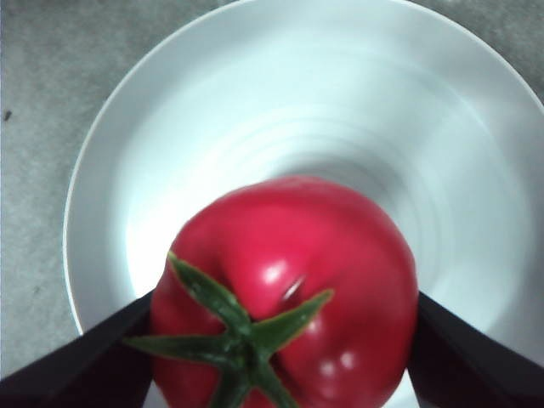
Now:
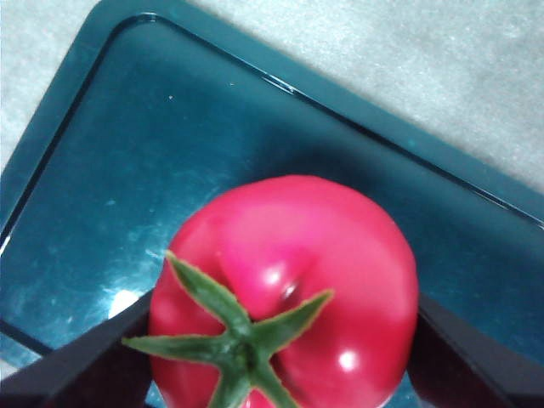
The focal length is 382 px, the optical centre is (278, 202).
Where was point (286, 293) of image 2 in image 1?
moved
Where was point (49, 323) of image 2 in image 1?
out of view
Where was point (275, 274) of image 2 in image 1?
moved
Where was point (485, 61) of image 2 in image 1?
out of view
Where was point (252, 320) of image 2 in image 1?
moved
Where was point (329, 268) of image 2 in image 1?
moved
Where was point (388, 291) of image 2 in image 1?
moved
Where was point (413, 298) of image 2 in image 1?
on the gripper
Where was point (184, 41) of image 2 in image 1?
out of view
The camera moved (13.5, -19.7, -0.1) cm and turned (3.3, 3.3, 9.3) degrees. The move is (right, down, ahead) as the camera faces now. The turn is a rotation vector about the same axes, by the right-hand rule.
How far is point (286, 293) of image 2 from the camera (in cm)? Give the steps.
Same point in image 1: it moved, so can't triangulate
Depth ≈ 8.3 cm
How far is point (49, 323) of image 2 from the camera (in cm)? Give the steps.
Same point in image 1: out of view, so can't triangulate
Depth ≈ 14.7 cm
